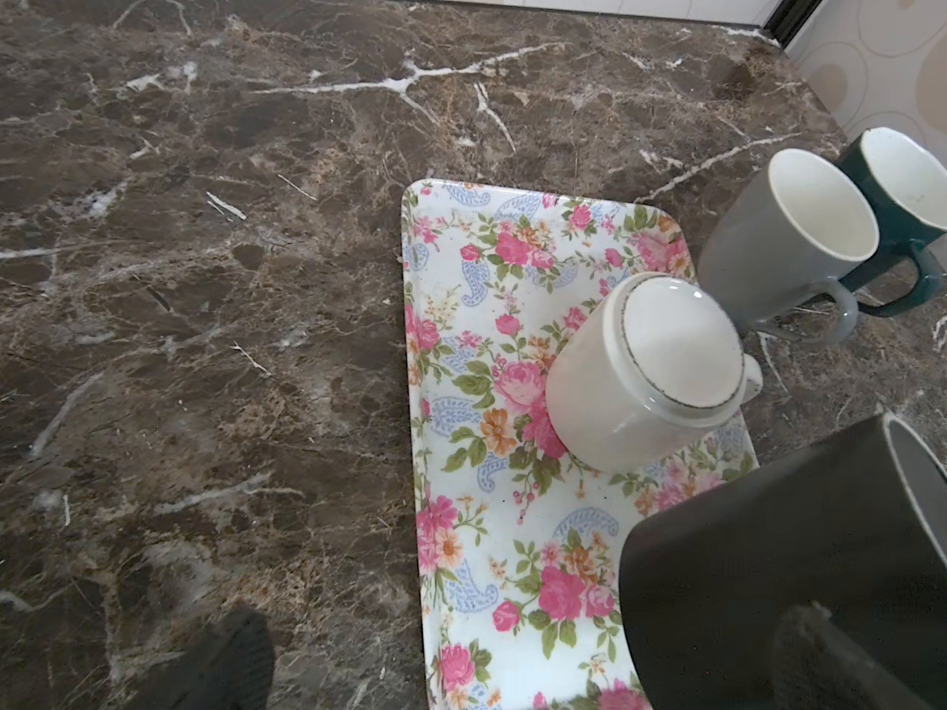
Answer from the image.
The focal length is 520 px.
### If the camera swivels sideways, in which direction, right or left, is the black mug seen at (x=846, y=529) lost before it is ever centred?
Left.

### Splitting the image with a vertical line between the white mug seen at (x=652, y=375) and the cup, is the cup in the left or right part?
Right.

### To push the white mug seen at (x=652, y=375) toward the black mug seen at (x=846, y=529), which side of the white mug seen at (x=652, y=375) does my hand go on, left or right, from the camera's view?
Left.

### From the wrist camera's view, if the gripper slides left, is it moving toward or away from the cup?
Away from.

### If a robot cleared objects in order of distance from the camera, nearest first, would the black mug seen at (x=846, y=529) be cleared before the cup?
Yes.

